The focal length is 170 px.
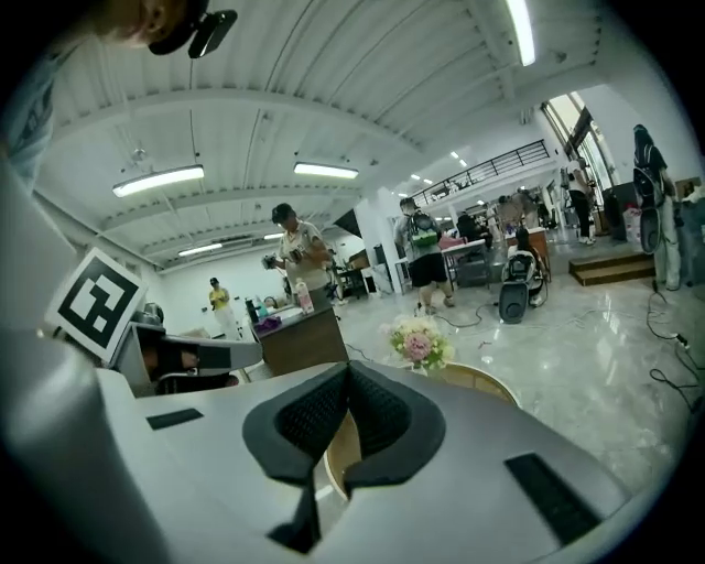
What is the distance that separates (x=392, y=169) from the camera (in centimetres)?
316.6

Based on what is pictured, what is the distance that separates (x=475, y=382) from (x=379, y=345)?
4.410 feet

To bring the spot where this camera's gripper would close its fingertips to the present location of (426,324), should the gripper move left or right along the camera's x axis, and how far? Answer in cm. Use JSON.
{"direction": "right", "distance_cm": 20.7}

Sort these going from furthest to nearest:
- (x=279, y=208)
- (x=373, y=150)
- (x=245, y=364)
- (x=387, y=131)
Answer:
(x=373, y=150) → (x=387, y=131) → (x=279, y=208) → (x=245, y=364)

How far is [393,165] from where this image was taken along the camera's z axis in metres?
3.117

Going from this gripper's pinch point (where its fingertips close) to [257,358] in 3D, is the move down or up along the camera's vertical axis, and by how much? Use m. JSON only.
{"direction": "down", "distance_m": 0.030}

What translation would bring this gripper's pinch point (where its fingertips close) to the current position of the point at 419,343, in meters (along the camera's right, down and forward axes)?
(0.172, 0.100, 0.261)

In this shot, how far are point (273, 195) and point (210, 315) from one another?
402.6 centimetres

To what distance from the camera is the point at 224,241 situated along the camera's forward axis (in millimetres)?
3967

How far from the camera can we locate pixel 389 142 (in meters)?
2.317

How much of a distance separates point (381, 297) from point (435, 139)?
346.5 cm

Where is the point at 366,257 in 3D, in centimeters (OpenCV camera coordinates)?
(45.2, -62.9, 465.3)

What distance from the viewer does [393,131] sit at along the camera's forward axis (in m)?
2.068

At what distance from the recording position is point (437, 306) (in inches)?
88.89

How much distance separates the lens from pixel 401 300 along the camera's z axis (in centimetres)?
315.4

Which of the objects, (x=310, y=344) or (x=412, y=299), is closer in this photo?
(x=310, y=344)

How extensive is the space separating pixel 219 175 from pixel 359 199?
10.522 feet

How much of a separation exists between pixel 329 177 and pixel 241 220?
2366 mm

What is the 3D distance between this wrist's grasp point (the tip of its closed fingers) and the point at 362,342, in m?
1.992

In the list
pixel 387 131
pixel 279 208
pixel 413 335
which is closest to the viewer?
pixel 413 335

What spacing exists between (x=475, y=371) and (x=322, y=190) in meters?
3.842

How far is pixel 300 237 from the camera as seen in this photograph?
1.438 meters

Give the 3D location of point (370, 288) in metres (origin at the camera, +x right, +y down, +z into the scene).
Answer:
(0.493, 0.207, 3.983)

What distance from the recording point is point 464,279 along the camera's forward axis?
265.0 cm

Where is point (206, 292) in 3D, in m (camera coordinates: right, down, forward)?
(-4.275, 0.388, 4.051)

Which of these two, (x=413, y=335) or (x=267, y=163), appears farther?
(x=267, y=163)

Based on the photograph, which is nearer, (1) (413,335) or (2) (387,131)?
(1) (413,335)
